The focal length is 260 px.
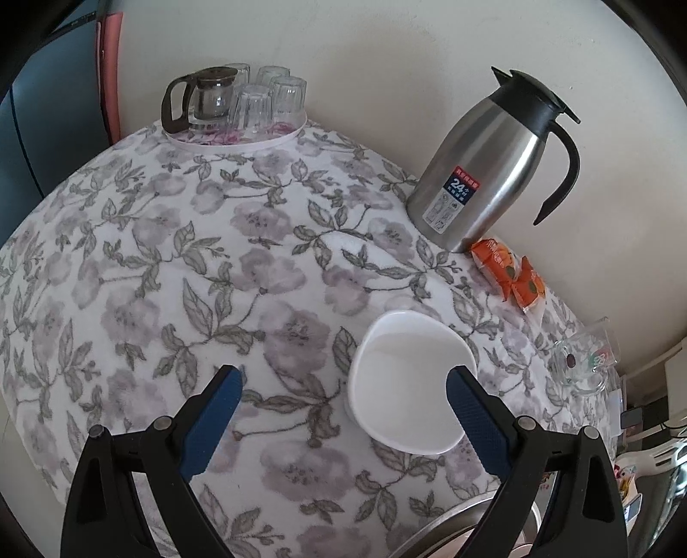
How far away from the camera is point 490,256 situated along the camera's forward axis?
323mm

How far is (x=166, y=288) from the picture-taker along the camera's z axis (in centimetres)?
21.6

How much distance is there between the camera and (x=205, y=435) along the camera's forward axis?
7.1cm

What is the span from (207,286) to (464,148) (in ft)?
1.049

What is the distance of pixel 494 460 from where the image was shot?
0.206 ft

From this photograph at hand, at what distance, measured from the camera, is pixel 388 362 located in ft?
0.801

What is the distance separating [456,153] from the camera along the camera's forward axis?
261 mm

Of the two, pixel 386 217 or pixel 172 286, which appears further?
pixel 386 217

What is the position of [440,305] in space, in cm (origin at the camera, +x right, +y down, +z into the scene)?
(11.6, 1.2, 29.7)

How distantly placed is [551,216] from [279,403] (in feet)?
1.685

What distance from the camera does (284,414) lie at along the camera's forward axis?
199 millimetres

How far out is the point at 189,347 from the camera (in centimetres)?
20.0

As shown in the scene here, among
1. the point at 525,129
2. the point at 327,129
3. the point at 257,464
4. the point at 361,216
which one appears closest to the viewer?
the point at 257,464

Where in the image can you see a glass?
(584, 360)

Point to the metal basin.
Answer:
(451, 523)

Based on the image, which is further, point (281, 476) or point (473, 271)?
point (473, 271)

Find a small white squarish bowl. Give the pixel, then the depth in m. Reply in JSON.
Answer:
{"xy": [409, 381], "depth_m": 0.241}

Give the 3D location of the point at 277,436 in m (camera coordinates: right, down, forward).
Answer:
(-0.053, 0.115, 0.189)

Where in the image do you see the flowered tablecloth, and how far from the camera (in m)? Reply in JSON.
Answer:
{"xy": [180, 257], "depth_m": 0.234}

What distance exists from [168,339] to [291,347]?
0.114m

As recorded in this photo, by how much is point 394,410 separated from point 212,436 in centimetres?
18.5
